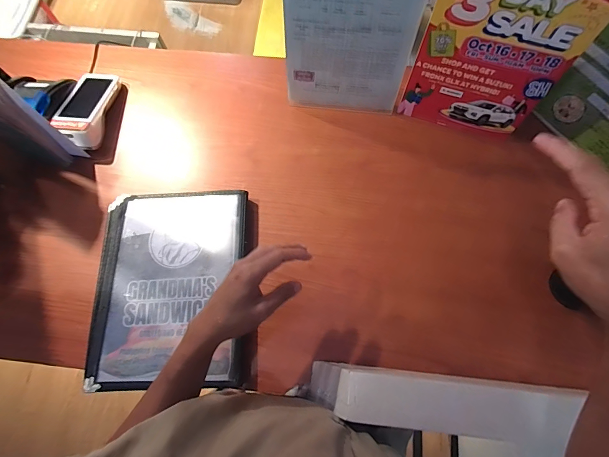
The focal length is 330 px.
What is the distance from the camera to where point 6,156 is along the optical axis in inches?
23.75

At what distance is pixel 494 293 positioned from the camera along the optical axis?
51.9 centimetres

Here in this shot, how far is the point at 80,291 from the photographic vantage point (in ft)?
1.814

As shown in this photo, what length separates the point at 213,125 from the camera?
680 mm

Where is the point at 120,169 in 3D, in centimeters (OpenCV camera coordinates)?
(-36.0, -11.5, 63.9)

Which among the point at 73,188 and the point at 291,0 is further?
the point at 73,188

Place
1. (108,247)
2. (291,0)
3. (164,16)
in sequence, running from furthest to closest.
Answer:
1. (164,16)
2. (108,247)
3. (291,0)

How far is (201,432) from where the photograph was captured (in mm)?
311

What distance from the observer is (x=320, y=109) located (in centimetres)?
66.7

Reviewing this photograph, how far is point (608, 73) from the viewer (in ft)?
1.754

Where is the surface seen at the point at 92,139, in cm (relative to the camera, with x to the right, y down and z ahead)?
(-40.9, -17.2, 63.1)

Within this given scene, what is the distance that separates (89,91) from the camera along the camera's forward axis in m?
0.679

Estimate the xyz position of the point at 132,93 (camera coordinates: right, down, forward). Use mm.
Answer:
(-369, -291, 703)

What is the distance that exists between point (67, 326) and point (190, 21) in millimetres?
2088

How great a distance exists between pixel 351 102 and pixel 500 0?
0.283 meters

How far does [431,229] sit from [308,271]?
8.84 inches

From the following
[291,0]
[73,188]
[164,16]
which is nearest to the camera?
[291,0]

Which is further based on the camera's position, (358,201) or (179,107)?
(179,107)

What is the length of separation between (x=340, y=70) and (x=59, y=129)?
0.519 metres

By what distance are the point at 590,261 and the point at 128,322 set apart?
585 millimetres

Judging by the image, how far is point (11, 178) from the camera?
63.2 centimetres

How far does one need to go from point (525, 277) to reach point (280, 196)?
0.424 metres

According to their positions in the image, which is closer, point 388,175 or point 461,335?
point 461,335
